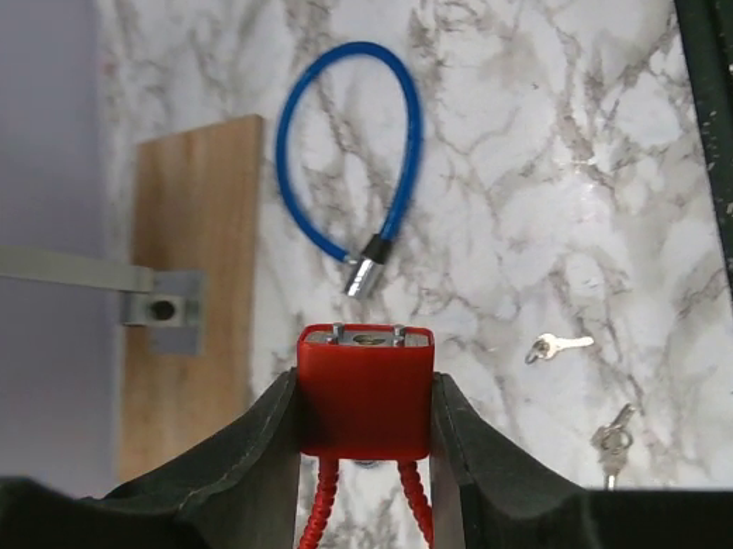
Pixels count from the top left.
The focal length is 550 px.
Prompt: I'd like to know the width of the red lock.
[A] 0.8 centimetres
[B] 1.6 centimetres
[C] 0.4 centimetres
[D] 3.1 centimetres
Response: D

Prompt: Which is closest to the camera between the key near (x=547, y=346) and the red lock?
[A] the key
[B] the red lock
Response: B

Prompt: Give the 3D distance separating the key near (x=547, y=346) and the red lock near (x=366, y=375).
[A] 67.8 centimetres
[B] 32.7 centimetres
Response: B

